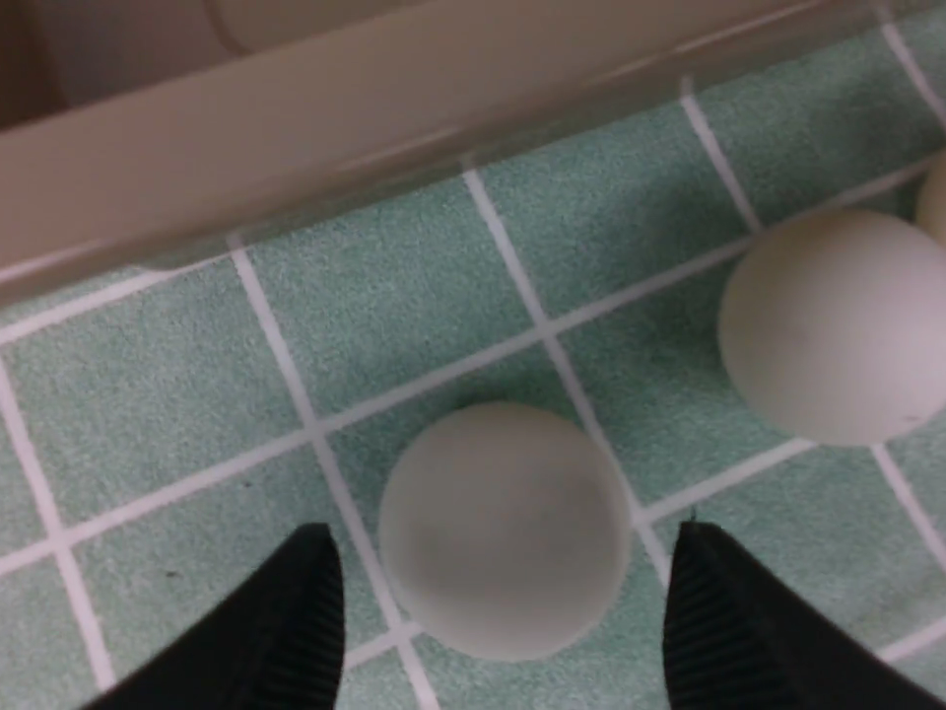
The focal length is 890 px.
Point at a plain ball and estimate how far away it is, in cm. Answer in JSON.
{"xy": [845, 323], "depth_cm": 13.8}
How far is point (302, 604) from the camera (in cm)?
9.5
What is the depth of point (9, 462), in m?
0.158
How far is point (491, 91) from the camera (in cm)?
8.5
